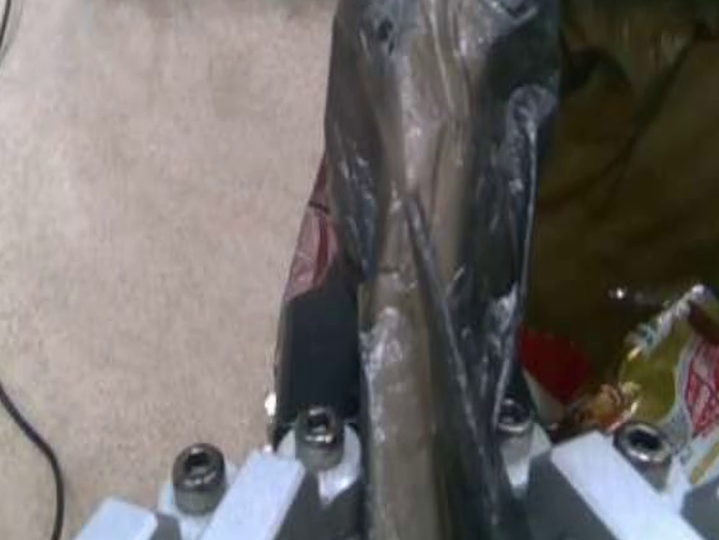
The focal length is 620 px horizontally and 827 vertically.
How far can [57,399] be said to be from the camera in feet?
1.75

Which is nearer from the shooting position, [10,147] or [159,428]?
[159,428]

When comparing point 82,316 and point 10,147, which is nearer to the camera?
point 82,316

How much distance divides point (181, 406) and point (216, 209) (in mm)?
157

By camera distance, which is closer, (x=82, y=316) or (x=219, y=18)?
(x=82, y=316)

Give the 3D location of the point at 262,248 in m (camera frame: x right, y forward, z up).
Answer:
(-0.093, 0.585, 0.015)

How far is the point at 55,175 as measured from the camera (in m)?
0.63

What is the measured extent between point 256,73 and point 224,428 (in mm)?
311

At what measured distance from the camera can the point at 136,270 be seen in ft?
1.91

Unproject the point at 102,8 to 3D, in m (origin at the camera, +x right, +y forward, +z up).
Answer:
(-0.318, 0.738, 0.243)

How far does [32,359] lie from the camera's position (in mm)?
548

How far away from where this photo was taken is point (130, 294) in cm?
57.0

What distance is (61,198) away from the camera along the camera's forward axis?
62.1 cm

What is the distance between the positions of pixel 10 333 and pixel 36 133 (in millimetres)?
191

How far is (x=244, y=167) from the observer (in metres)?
0.63

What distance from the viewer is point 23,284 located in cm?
58.1

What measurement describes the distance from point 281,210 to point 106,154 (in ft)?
0.67
